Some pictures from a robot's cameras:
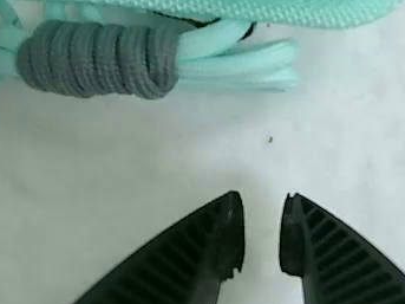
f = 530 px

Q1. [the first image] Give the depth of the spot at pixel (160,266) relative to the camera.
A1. roughly 11.1 cm

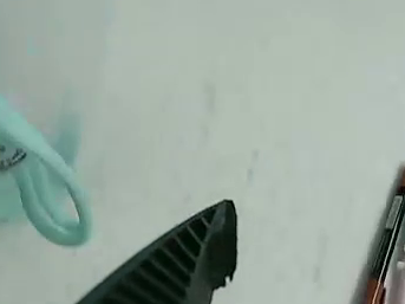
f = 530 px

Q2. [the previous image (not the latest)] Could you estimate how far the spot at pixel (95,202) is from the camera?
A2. roughly 17.8 cm

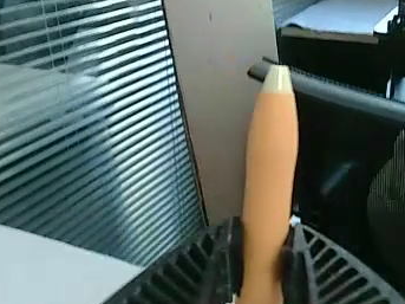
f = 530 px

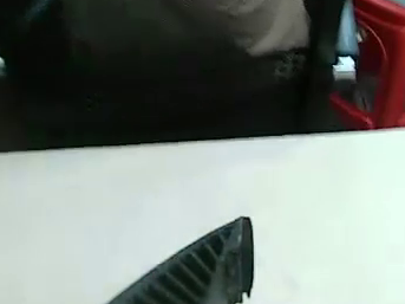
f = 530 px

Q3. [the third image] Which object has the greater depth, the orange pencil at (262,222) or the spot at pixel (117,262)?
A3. the spot at pixel (117,262)

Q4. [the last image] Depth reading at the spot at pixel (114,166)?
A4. roughly 44.9 cm

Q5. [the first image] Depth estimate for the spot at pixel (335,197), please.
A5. roughly 16.9 cm

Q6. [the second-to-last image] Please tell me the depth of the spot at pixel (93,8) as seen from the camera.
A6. roughly 96.3 cm

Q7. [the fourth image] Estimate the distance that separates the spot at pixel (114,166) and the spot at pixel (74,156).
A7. roughly 3.6 cm

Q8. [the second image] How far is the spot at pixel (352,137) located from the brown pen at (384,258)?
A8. roughly 9.3 cm

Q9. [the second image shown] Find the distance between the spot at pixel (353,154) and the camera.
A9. roughly 38.7 cm

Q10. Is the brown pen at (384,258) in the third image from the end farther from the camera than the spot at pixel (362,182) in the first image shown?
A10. yes

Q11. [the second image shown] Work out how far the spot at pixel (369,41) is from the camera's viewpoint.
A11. roughly 42.8 cm

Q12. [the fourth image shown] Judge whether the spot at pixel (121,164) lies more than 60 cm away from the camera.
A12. no

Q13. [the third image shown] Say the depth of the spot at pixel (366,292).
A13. roughly 10.1 cm

